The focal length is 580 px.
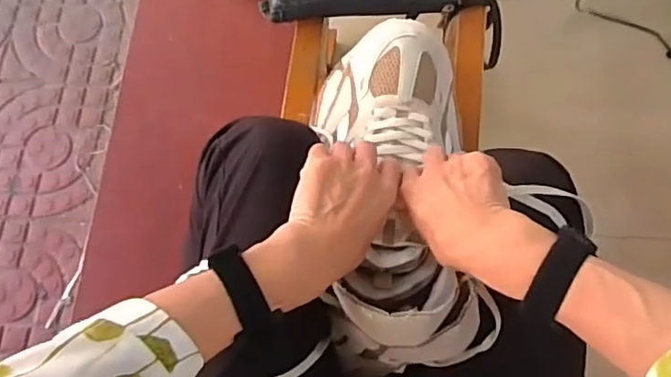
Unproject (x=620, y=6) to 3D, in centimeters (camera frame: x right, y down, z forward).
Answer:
(51.8, -33.0, 103.1)

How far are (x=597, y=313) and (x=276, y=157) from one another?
0.278m

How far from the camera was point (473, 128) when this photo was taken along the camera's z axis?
24.64 inches

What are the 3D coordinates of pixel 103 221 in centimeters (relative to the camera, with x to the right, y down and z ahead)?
(-35.9, 5.0, 91.0)

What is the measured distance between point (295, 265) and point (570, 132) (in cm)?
76.9

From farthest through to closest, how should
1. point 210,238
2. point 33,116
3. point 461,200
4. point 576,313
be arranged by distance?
point 33,116 > point 210,238 > point 461,200 > point 576,313

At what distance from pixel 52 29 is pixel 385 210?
2.961 feet

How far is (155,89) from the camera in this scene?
0.964 m

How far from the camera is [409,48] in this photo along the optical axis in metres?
0.537

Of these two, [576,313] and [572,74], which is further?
[572,74]

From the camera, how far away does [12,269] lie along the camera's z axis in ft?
3.095

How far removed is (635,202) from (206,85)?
75.4 centimetres

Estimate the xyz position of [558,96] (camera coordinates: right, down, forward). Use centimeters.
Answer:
(40.2, -16.7, 103.1)

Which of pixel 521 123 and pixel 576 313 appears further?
pixel 521 123

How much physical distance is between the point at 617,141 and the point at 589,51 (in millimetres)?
173

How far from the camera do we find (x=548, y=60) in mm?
1040

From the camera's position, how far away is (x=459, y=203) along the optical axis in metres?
0.420

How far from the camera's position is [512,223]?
39.1cm

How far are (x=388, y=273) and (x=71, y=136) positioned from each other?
71.6 cm

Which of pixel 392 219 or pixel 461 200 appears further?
pixel 392 219

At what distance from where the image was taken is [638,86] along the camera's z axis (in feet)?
3.302

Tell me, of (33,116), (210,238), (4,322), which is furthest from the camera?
(33,116)

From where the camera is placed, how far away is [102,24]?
3.524 ft
